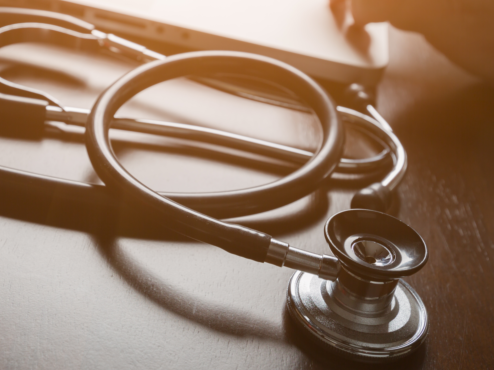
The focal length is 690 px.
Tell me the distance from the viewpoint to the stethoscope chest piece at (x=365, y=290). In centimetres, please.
23.6 centimetres
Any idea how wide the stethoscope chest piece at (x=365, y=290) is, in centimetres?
4.6 centimetres
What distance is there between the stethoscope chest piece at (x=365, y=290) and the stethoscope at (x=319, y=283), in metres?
0.021 metres
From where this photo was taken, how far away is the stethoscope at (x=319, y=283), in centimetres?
25.3 centimetres
